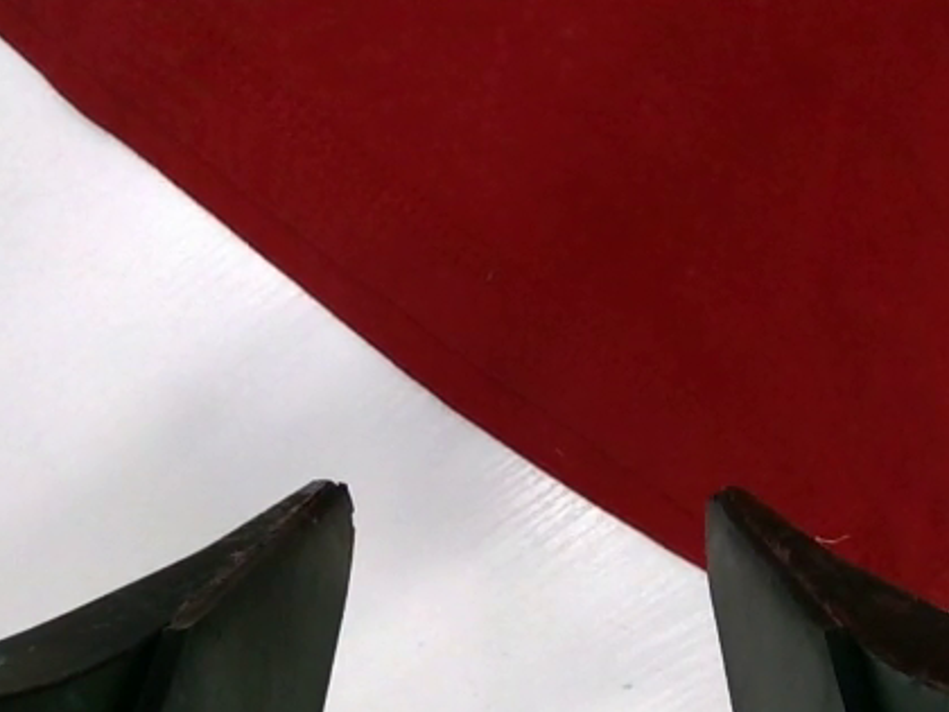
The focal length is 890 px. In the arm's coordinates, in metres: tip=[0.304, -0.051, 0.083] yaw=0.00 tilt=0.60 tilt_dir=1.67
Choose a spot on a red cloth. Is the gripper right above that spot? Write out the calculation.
Red cloth: at (830, 177)
Spot straight below the gripper: (556, 386)
Offset right in the image ≈ 0.061 m
Offset up in the image ≈ 0.049 m
Image right, in the arm's axes = (cos(yaw), sin(yaw)) = (cos(0.00), sin(0.00)) = (1.000, 0.000)
Image up, in the arm's axes = (-sin(yaw), cos(yaw)) = (0.000, 1.000)
Move = offset right × image right + offset up × image up = 0.061 × (1.000, 0.000) + 0.049 × (0.000, 1.000) = (0.061, 0.049) m
New position = tip + move = (0.304, -0.051) + (0.061, 0.049) = (0.365, -0.002) m
Length of the move = √(0.061² + 0.049²) = 0.078 m
Lined up (within 0.02 m)? 0.078 ≥ 0.02, so no
